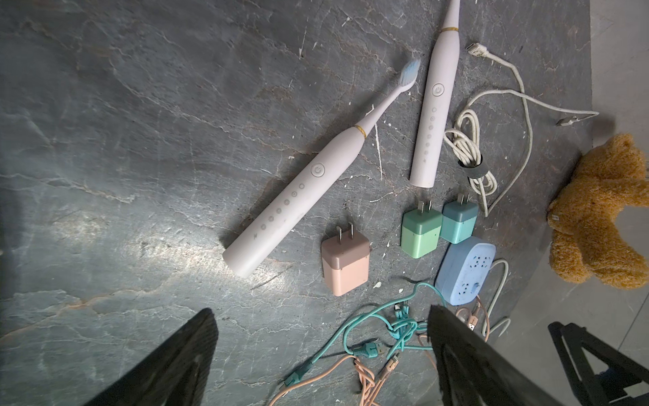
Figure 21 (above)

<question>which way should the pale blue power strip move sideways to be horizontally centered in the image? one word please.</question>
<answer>Left.</answer>
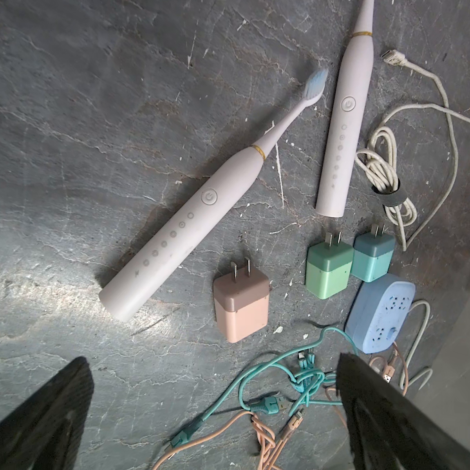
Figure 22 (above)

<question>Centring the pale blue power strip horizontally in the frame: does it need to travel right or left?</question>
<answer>Left.</answer>
